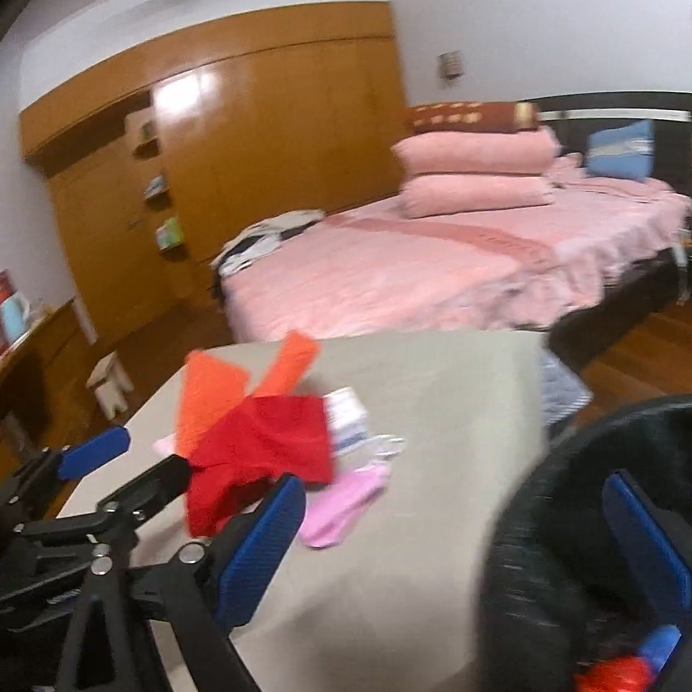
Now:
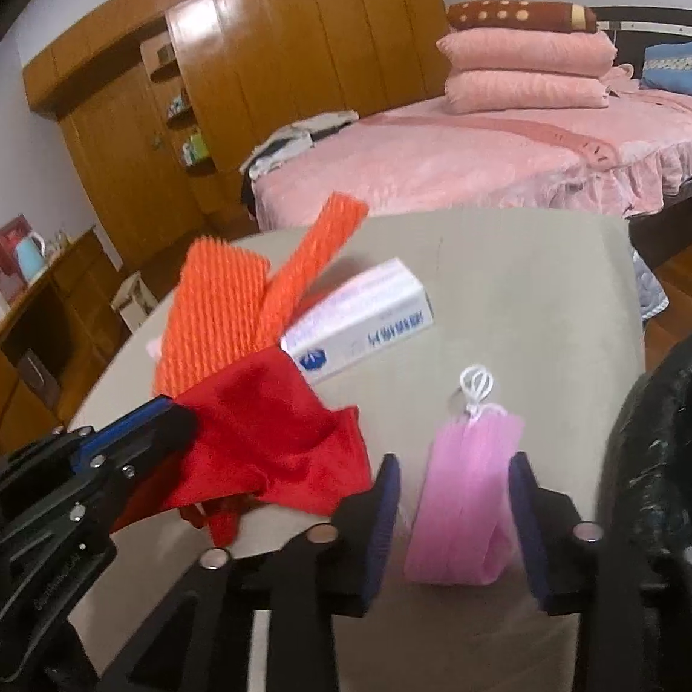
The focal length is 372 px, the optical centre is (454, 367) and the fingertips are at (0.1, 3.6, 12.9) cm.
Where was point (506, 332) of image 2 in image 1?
[425, 444]
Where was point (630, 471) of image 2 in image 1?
[499, 544]
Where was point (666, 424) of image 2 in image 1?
[529, 511]
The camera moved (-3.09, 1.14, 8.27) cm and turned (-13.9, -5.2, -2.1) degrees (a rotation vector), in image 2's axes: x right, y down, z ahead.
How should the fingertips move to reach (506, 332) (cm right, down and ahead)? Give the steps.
Same point in image 1: (425, 444)
Lens distortion: small
With the camera's turn undone = (425, 444) rotated by (13.9, 5.2, 2.1) degrees = (458, 352)
Disparity in x = 458 - 506 = -48 px
Pixels from centre = 458 - 454 = 4 px
Depth = (focal length · move right - pixels from centre · move ahead) / disparity = (372 · (-3.09) - 4 · 8.27) / (-48) = (-1149.48 - 33.08) / (-48) = -1182.56 / (-48) = 24.6 cm
Right of the camera = (x - centre x) · depth / focal length = (506 - 454) · 24.6 / 372 = 3.4 cm
Down from the camera = (y - centre y) · depth / focal length = (332 - 367) · 24.6 / 372 = -2.3 cm
From the fingertips = (right, down, depth) - fingertips = (3.4, -2.3, 24.6) - (0.1, 3.6, 12.9) = (3.3, -5.9, 11.7) cm
Between the fingers? no
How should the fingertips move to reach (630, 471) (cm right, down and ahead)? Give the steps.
Same point in image 1: (499, 544)
Lens distortion: too large to triangulate
Depth ≈ 13.7 cm
Right of the camera ≈ 7.3 cm
Down from the camera ≈ 4.3 cm
From the fingertips = (right, down, depth) - fingertips = (7.3, 4.3, 13.7) - (0.1, 3.6, 12.9) = (7.2, 0.7, 0.8) cm
Between the fingers? no
